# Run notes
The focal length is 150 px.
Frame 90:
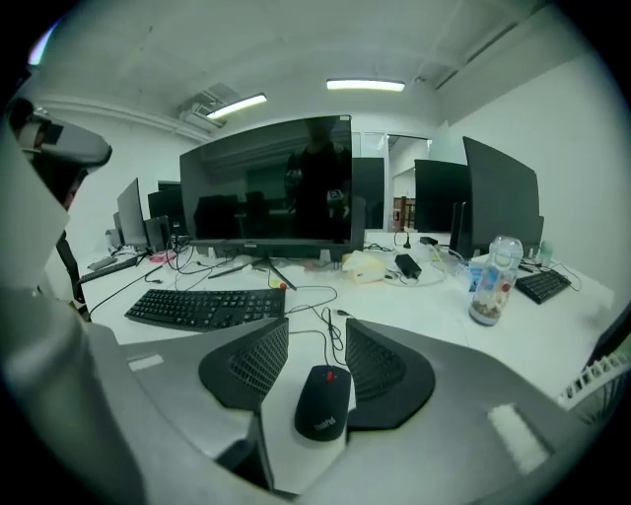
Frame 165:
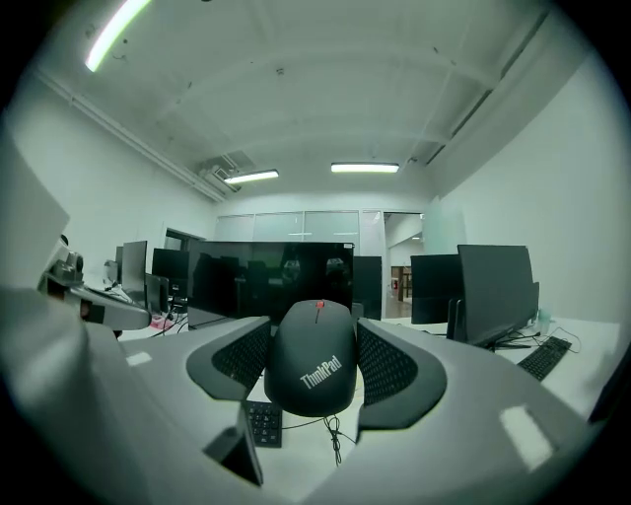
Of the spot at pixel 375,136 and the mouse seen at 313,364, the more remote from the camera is the spot at pixel 375,136.
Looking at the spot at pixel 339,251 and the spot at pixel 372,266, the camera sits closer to the spot at pixel 339,251.
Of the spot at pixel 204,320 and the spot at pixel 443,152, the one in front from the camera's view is the spot at pixel 204,320.
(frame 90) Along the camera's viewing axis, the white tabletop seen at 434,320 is 24.4 cm out.
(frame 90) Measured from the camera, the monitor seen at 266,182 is 37.3 cm away.
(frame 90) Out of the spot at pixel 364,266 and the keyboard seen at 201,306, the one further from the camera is the spot at pixel 364,266.
